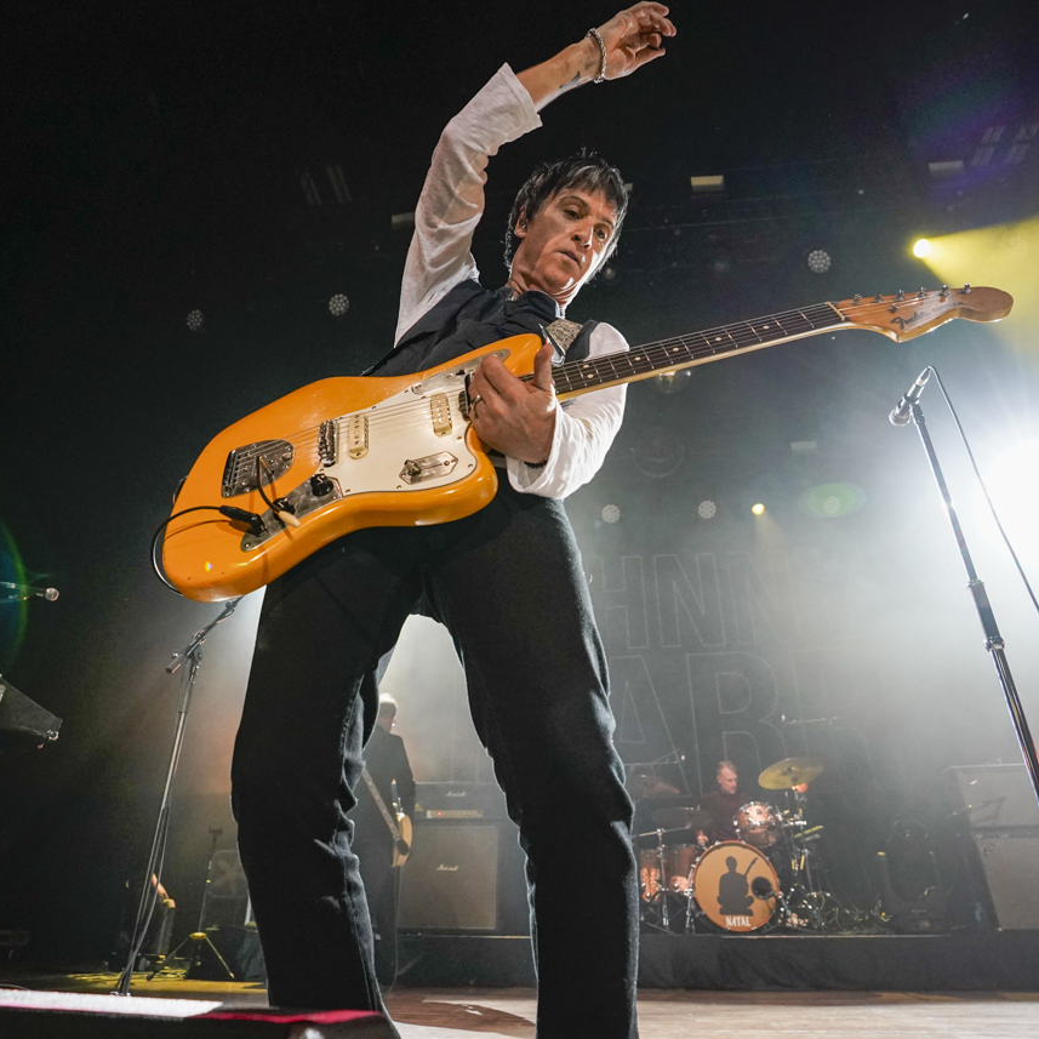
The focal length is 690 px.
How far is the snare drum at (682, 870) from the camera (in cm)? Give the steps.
Endpoints: (682, 842), (682, 892)
Actual size ≈ 38.8 cm
Size in the image = 892 - 842 = 50 px
Distance = focal length · actual size / size in the image = 690 · 38.8 / 50 = 535.4 cm
